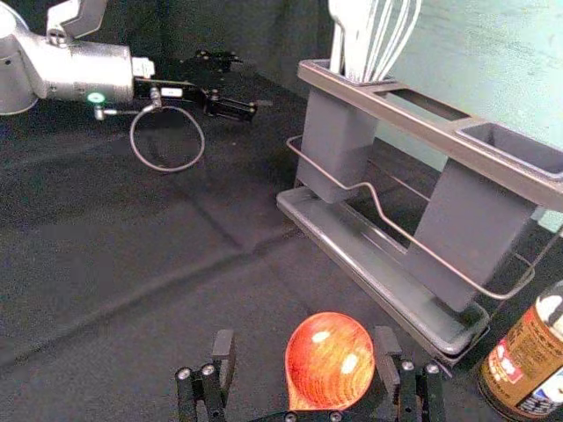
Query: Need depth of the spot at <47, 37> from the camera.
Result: about 30 cm
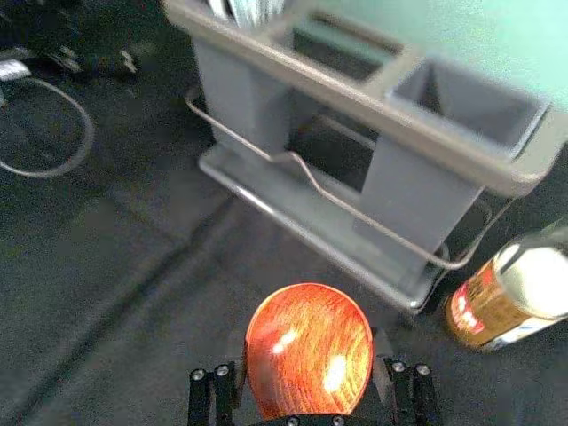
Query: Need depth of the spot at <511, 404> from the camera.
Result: about 24 cm
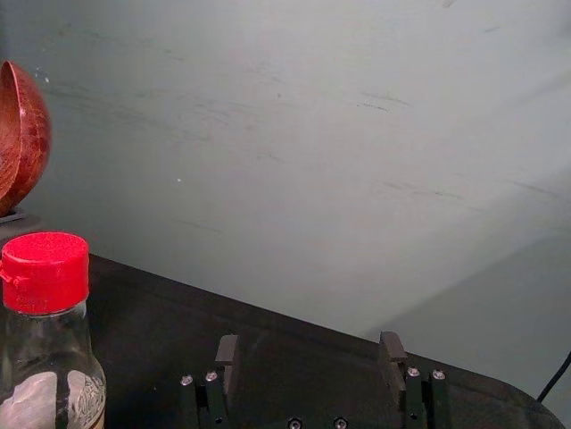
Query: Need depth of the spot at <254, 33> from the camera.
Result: about 63 cm
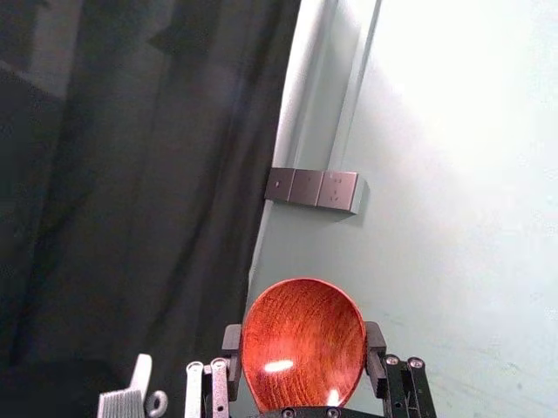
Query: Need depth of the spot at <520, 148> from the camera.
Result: about 59 cm
